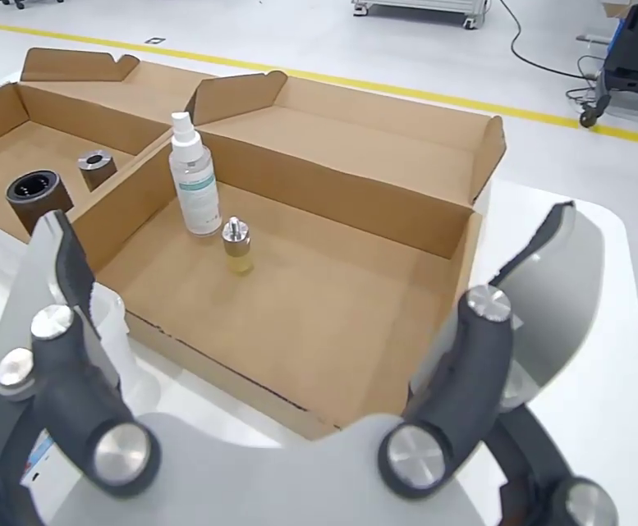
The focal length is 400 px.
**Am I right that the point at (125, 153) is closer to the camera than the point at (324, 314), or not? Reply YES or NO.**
NO.

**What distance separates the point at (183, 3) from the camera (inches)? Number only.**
118.7

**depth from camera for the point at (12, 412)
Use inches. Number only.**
3.0

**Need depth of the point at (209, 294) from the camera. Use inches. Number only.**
14.8

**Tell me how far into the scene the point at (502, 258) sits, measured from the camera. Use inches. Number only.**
16.4

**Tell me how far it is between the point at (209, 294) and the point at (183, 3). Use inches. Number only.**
144.4

